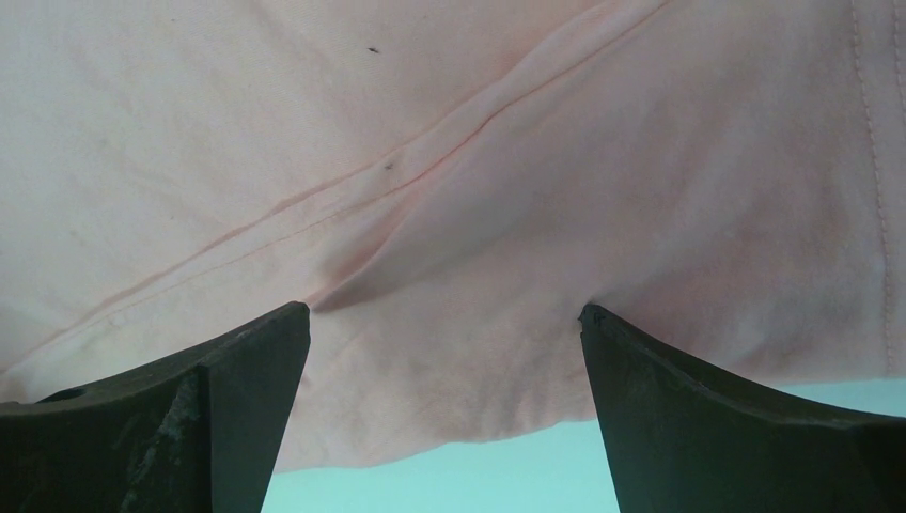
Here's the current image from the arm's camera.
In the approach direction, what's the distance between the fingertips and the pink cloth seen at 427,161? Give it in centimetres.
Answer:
Roughly 3.1 cm.
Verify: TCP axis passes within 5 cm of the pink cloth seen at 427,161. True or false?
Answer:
true
